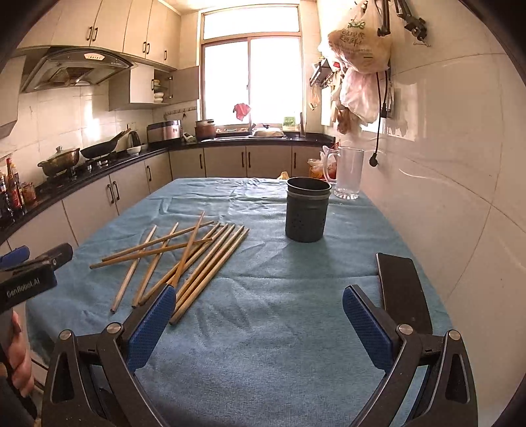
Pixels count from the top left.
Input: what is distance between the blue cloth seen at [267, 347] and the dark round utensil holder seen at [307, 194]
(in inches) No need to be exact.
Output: 9
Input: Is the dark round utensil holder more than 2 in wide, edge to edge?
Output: Yes.
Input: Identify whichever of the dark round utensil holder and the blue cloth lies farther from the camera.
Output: dark round utensil holder
